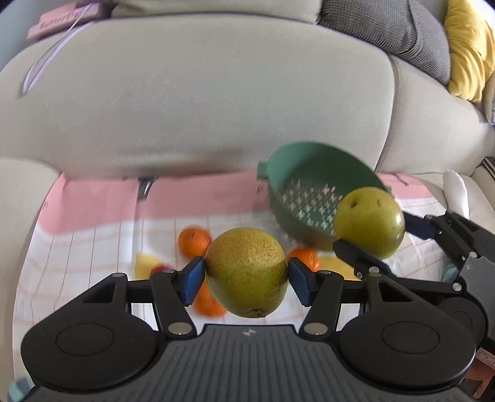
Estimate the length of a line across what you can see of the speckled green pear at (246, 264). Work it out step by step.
Real size ~ 5.7 cm
Opposite edges: (246, 227), (246, 318)
Size in the image = 318 - 227 = 91 px
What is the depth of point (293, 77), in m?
0.369
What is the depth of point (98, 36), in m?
0.255
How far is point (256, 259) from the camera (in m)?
0.129
